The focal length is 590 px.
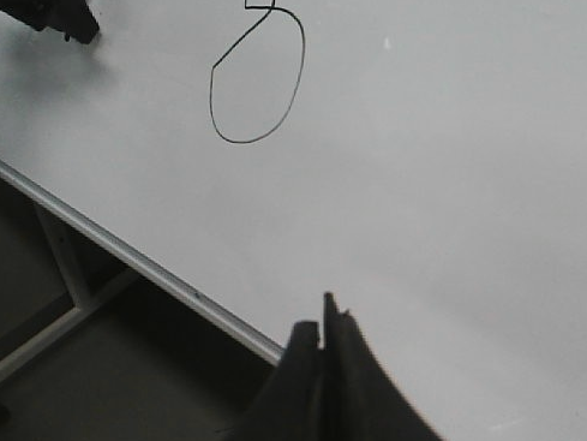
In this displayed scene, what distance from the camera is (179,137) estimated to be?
0.546 m

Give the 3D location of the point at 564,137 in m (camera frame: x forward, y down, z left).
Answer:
(0.360, -0.051, -0.168)

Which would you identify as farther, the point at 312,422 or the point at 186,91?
the point at 186,91

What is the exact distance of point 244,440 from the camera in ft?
0.246

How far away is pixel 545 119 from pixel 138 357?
1.163m

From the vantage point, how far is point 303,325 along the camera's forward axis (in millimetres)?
109

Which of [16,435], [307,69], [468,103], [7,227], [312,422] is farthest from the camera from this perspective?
[16,435]

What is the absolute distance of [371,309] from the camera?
1.479ft

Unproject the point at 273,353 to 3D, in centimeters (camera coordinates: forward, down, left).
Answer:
(50.6, 11.3, 1.7)

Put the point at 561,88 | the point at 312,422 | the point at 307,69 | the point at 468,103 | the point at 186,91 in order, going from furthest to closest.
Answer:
1. the point at 186,91
2. the point at 307,69
3. the point at 468,103
4. the point at 561,88
5. the point at 312,422

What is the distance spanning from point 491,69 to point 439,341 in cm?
19.2

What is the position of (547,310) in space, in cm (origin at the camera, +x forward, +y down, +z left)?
(37.7, 5.8, -16.3)

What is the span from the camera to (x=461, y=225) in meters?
0.404

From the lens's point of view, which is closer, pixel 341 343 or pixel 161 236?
pixel 341 343

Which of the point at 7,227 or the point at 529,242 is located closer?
the point at 529,242

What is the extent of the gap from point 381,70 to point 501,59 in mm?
87

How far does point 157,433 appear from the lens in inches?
48.11

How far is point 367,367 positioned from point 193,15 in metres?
0.487

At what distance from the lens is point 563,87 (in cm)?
35.8

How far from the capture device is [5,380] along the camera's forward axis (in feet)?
4.227

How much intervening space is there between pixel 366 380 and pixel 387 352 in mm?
372

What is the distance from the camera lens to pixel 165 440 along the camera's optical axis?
120.9 centimetres

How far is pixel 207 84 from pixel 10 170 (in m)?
0.312
